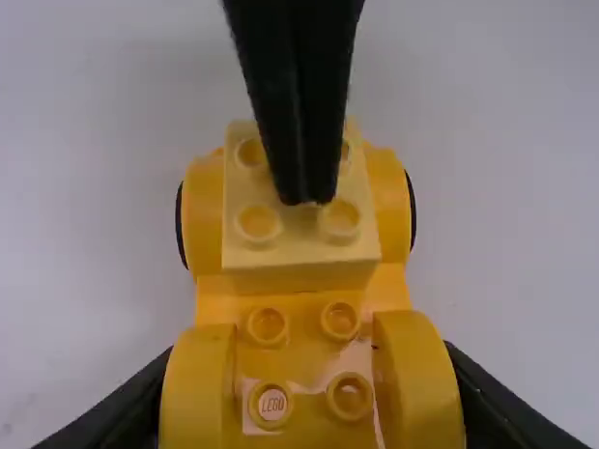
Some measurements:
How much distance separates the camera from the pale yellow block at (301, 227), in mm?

77 millimetres from the camera.

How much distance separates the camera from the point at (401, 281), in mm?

94 millimetres from the camera.

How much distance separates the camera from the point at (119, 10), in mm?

180 millimetres from the camera.

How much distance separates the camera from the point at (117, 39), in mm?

170 millimetres from the camera.

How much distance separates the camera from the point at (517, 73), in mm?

160 millimetres from the camera.

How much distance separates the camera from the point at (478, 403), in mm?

63 millimetres from the camera.

